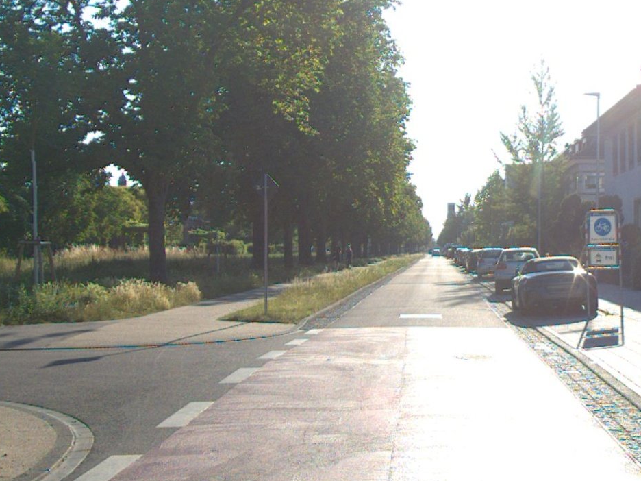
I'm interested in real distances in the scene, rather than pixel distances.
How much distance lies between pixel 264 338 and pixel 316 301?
12.1m

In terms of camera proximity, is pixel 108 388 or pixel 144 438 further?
pixel 108 388

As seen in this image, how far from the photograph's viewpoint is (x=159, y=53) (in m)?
32.8

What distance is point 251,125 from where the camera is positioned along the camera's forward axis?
50355 mm

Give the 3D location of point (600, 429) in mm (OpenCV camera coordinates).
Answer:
(2444, 1574, 9450)

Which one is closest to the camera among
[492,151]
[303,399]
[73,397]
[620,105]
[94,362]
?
[303,399]

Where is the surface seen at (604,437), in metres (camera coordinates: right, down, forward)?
(2.35, 1.56, 8.97)

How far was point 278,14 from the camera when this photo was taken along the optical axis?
36.9 m

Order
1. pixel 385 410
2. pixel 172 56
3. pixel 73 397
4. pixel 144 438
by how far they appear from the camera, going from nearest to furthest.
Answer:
1. pixel 144 438
2. pixel 385 410
3. pixel 73 397
4. pixel 172 56

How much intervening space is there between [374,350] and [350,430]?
7.38m

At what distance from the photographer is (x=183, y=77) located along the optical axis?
121 feet

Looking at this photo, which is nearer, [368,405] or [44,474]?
[44,474]

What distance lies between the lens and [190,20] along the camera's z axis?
3146 cm

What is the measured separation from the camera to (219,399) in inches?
467

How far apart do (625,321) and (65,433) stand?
48.1 feet

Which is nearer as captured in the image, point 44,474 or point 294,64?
point 44,474

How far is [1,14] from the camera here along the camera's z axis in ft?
109

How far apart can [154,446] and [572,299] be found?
1765cm

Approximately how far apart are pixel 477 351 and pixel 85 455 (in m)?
8.64

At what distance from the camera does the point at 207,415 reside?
10.8 meters

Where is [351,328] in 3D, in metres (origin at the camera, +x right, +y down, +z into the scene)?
(0.64, 1.70, 22.53)

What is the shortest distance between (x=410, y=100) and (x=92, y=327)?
56852 millimetres

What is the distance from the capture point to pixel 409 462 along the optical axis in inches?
314
